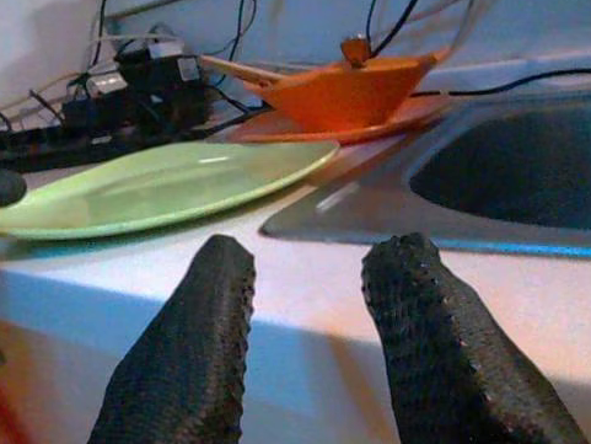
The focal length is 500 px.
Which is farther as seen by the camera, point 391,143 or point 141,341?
point 391,143

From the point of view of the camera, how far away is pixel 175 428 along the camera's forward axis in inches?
2.29

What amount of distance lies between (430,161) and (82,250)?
253 millimetres

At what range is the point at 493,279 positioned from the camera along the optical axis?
0.551ft

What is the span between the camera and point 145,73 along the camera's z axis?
2.405 feet

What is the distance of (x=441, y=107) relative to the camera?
46.9cm

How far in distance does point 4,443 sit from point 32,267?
0.197 m

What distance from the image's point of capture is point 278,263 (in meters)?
0.210

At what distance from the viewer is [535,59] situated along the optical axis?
55.6 centimetres

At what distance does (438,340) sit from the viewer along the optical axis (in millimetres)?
72

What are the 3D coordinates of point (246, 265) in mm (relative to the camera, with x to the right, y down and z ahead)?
(-10, 8, 95)

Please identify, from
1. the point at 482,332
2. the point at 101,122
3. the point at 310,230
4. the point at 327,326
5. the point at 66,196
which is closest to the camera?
the point at 482,332

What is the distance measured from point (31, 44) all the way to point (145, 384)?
0.871 metres

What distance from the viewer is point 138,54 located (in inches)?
29.49

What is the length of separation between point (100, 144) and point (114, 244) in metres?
0.359

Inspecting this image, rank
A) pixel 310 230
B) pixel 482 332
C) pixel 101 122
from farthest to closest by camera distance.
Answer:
pixel 101 122
pixel 310 230
pixel 482 332

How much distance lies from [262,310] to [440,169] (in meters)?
0.262

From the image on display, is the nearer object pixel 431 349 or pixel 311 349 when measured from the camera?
pixel 431 349

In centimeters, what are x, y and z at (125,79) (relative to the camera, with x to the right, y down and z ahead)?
(-25.8, -21.7, 74.0)

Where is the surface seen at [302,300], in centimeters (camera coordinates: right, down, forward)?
(0.2, 2.8, 17.6)

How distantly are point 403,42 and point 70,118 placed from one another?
0.415 m

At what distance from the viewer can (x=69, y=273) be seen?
0.790 feet

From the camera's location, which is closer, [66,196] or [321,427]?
[321,427]
